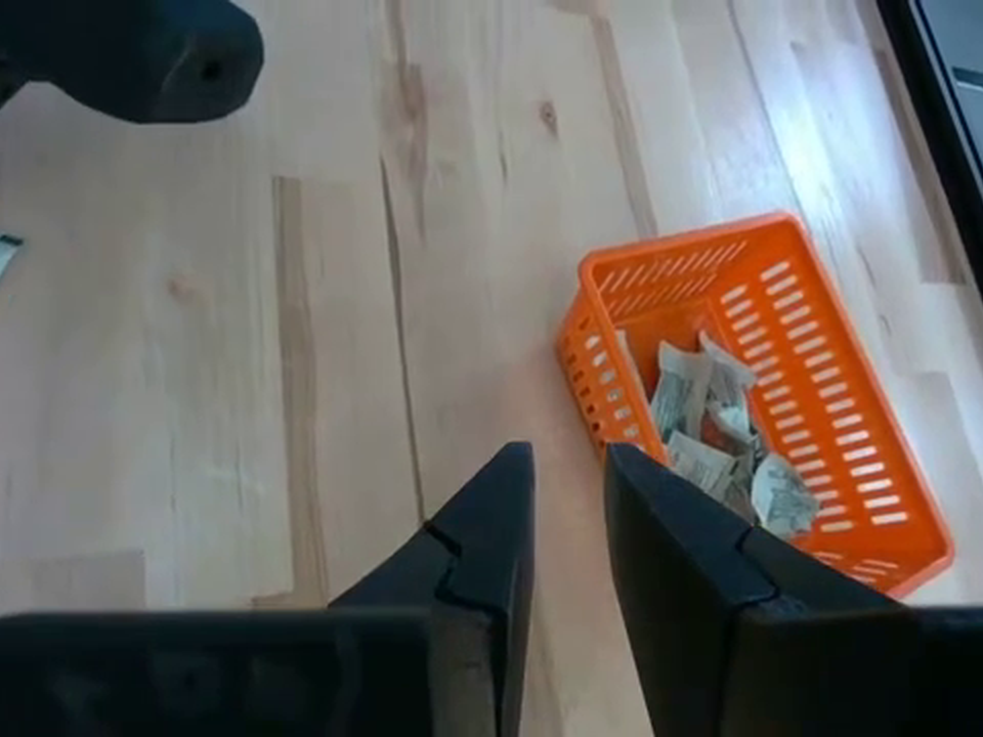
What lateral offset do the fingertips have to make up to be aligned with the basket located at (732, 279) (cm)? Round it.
Right: 9 cm.
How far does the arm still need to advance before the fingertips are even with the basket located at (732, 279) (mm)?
203 mm.
